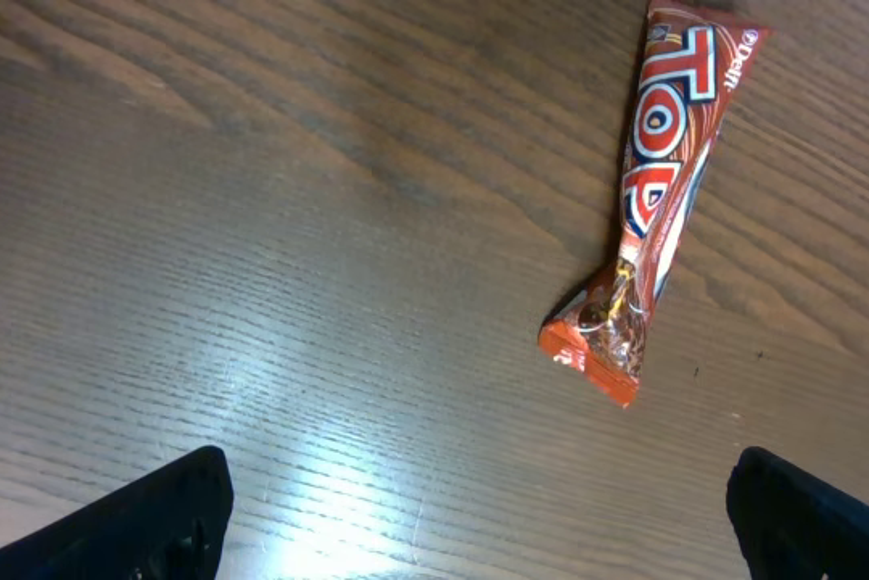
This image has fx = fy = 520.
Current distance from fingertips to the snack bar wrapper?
20.0 cm.

